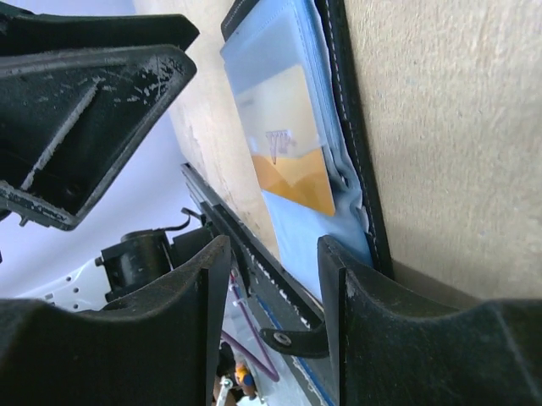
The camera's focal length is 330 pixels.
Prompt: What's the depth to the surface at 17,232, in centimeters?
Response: 61.3

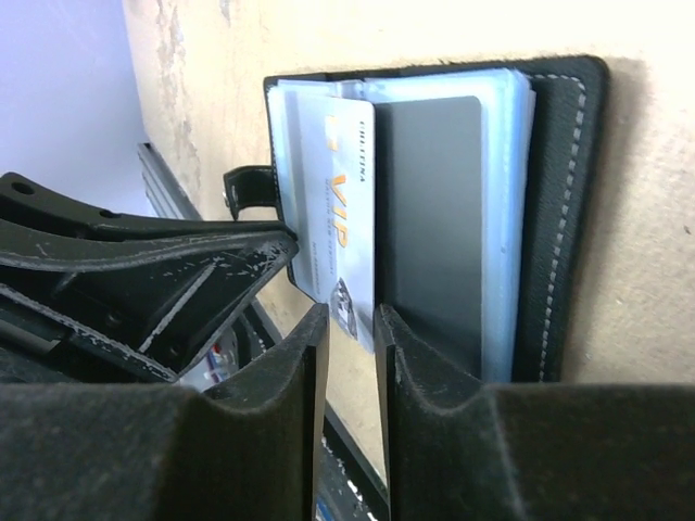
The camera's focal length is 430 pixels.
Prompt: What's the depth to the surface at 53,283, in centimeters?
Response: 15.8

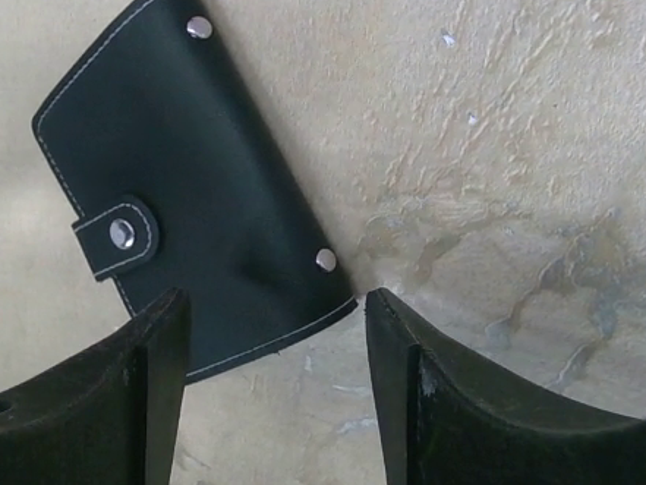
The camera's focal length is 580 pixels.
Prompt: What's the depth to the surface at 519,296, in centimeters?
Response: 15.0

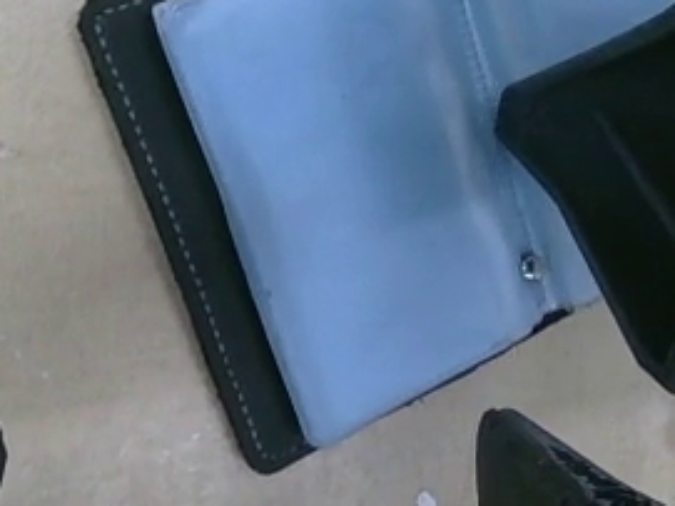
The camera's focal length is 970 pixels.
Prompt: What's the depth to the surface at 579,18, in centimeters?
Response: 22.4

